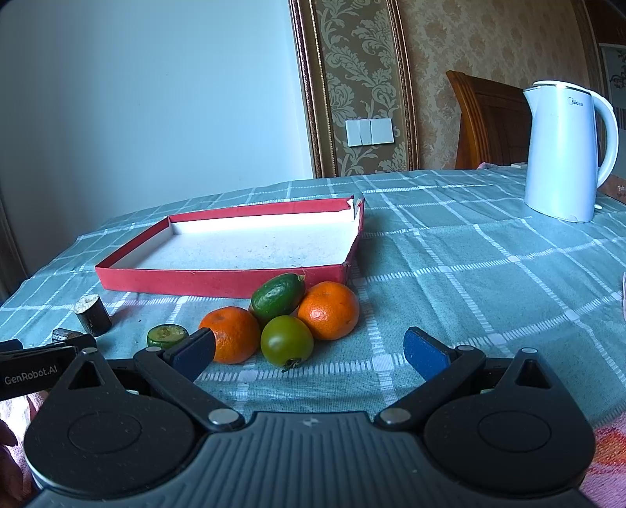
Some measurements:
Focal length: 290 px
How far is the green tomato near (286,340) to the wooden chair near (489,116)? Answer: 1284 mm
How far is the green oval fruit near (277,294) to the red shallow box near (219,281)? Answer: 91 mm
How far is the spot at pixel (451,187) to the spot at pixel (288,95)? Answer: 633 mm
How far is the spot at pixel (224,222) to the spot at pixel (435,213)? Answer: 329 mm
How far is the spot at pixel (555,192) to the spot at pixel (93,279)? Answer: 755 mm
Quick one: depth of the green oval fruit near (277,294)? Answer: 204 mm
